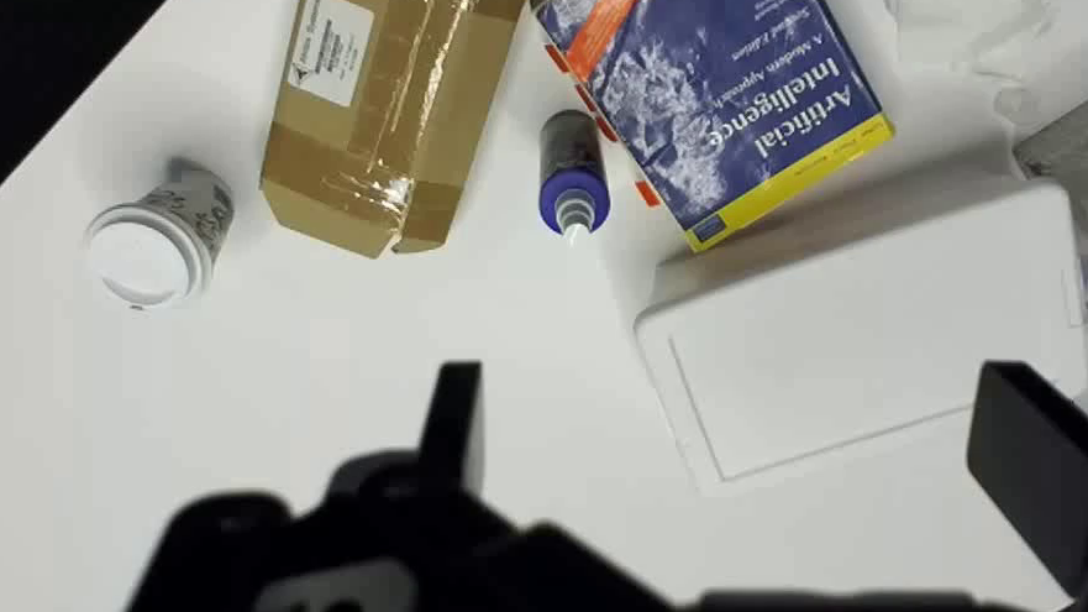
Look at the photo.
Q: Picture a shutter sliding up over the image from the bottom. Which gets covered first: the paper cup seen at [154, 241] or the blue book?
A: the paper cup
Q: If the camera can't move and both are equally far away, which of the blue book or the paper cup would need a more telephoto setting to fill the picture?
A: the paper cup
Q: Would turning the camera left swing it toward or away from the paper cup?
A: toward
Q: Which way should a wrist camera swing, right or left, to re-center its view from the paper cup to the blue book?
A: right
